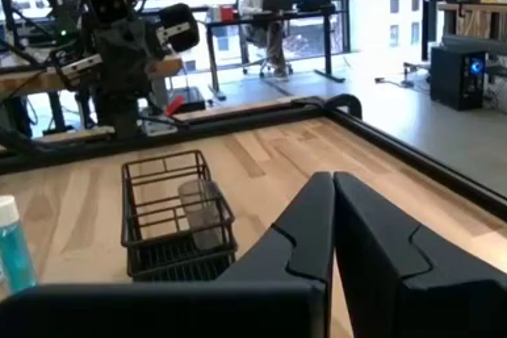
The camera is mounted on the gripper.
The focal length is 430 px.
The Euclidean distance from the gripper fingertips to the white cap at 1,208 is 366 millimetres.
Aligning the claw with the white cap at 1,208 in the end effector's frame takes 262 millimetres to the left and 140 millimetres down.
